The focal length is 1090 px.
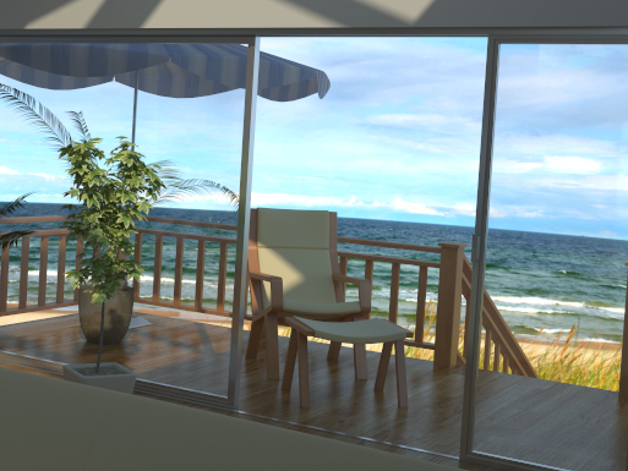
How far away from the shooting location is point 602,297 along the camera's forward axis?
481 cm

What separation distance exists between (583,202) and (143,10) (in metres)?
2.55

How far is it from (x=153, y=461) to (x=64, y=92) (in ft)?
12.3

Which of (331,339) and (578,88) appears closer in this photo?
(578,88)

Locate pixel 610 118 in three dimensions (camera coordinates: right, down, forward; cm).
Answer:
(128, -51, 476)

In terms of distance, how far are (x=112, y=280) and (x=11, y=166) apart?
1.52 meters

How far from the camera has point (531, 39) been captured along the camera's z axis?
16.0ft

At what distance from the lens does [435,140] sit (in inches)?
465

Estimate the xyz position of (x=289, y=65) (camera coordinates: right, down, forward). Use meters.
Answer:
(-0.16, -1.12, 7.08)

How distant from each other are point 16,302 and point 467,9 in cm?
327

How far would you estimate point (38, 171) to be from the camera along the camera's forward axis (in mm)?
6371

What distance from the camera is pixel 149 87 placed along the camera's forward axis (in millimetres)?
5961

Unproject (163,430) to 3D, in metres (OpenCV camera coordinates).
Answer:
(-0.42, 0.54, 3.00)

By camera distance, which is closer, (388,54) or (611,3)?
(611,3)

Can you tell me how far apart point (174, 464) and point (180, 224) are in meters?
3.09

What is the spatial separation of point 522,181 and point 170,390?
2273 millimetres

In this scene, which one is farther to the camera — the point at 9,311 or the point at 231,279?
the point at 9,311

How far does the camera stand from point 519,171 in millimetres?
4957

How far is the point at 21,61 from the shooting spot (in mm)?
6400

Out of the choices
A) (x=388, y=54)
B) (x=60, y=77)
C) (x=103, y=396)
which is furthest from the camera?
(x=388, y=54)

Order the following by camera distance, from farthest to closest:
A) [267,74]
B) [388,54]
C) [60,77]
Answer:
[388,54] → [267,74] → [60,77]

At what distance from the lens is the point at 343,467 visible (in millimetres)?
2760

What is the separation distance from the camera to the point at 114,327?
20.2 feet
